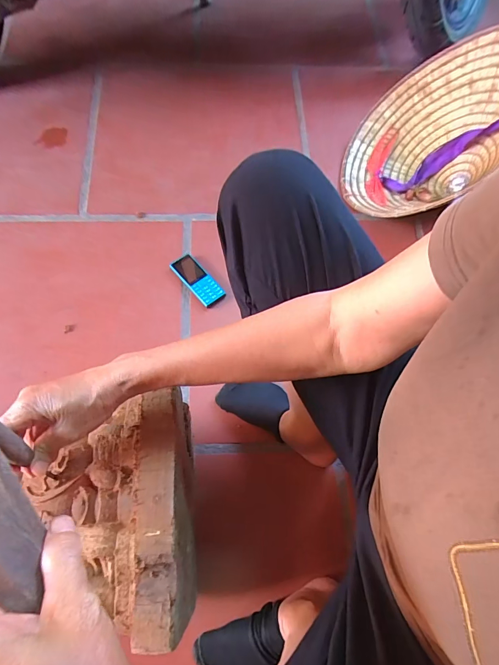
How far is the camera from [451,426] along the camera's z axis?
258 millimetres

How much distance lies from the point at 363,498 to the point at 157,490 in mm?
232

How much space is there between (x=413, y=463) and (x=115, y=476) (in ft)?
1.011

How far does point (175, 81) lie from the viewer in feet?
3.457

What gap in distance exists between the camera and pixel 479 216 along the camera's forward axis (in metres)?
0.231

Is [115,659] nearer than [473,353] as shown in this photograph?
Yes

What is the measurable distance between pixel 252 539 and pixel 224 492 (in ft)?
0.298

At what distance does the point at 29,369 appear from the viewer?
2.211 feet

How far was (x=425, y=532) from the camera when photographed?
0.766 feet

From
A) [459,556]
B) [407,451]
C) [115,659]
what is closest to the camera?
[115,659]

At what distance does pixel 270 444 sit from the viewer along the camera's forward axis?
24.58 inches

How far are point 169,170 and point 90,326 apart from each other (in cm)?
46.5

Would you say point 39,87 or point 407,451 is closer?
point 407,451

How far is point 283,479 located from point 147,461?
29.2 cm

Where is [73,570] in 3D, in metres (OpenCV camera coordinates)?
(-0.097, 0.132, 0.174)

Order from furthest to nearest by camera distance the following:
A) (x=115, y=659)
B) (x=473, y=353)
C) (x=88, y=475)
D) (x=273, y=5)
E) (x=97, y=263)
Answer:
(x=273, y=5) > (x=97, y=263) > (x=88, y=475) > (x=473, y=353) > (x=115, y=659)

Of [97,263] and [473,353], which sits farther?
[97,263]

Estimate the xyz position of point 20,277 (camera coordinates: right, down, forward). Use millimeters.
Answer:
(-470, -99, 752)

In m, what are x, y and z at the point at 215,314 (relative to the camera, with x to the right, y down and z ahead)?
(-0.070, -0.023, 0.729)

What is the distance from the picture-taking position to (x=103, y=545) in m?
0.345

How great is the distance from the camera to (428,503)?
249mm

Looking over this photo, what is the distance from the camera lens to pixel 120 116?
3.282 ft

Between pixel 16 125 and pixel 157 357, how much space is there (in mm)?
890
